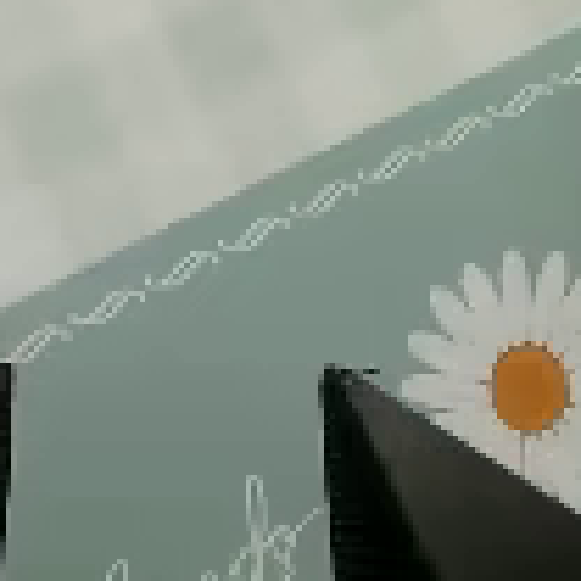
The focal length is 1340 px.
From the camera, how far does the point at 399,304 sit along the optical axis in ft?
1.907

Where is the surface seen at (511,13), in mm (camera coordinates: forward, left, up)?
(606, -99, 124)

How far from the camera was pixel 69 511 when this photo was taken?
0.530 meters

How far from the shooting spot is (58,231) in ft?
1.750

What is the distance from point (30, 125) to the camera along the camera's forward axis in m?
0.530

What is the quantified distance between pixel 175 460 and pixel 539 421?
6.45 inches

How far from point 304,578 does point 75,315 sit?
14.3 cm

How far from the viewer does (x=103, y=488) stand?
0.535m

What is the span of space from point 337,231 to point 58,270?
121 mm

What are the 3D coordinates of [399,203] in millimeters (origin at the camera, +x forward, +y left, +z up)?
(584, -47, 38)

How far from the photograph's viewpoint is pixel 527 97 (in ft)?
1.993

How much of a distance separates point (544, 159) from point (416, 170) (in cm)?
6.3

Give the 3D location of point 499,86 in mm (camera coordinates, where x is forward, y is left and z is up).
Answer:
(603, -93, 91)

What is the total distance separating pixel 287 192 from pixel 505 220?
0.102 m

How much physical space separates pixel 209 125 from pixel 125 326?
0.091 metres

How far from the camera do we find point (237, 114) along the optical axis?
0.560 meters

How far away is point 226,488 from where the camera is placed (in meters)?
0.551

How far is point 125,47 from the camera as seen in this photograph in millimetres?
544
